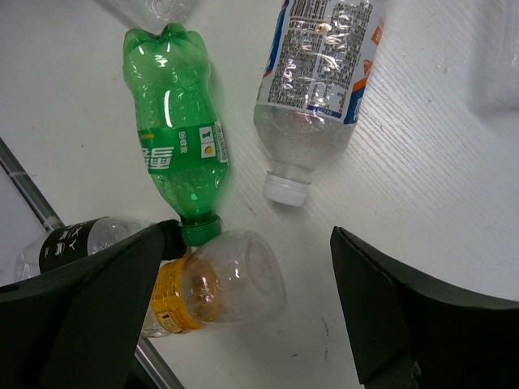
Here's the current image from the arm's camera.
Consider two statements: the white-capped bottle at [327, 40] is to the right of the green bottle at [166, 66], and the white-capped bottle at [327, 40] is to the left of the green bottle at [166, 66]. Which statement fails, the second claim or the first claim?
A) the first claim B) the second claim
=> B)
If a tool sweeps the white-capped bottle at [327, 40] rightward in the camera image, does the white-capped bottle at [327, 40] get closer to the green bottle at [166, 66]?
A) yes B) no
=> B)
